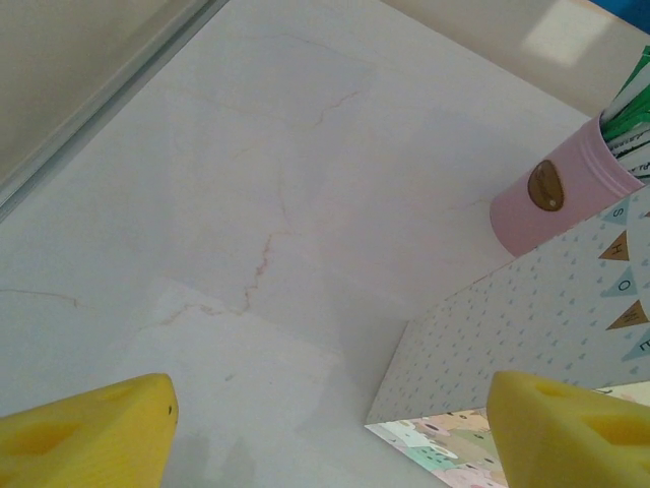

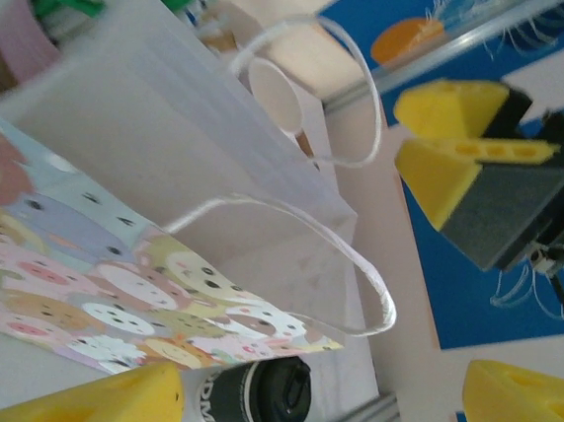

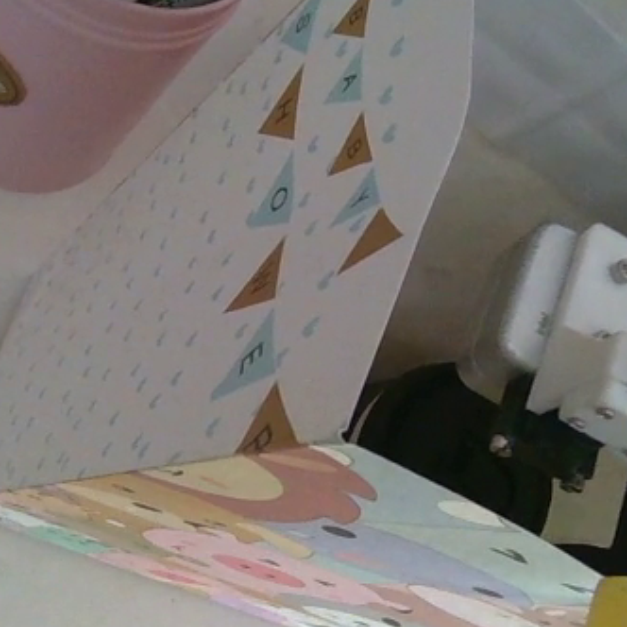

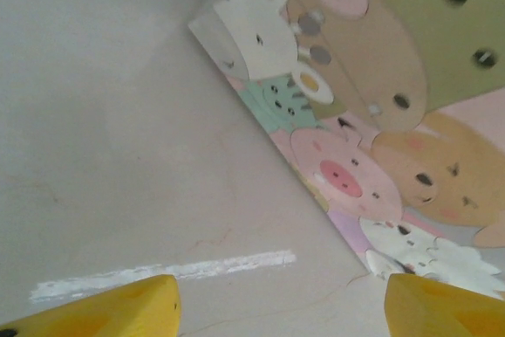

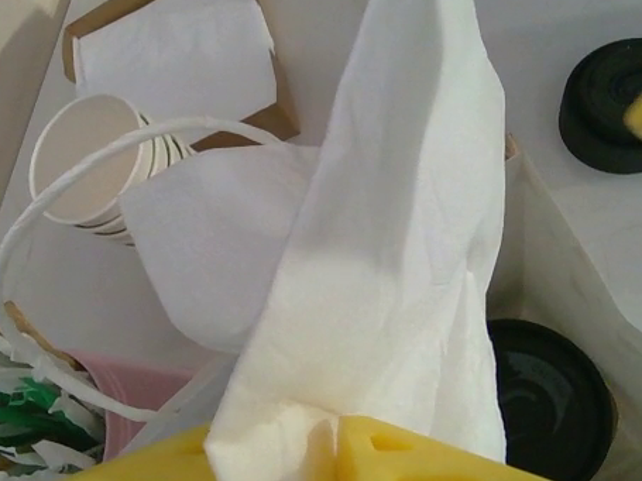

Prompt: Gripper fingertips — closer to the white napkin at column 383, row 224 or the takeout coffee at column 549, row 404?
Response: the white napkin

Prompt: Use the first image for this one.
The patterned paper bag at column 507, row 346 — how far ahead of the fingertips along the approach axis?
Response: 3.9 inches more.

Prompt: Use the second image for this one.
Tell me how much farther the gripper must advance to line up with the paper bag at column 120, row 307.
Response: 5.2 inches in the pointing direction.

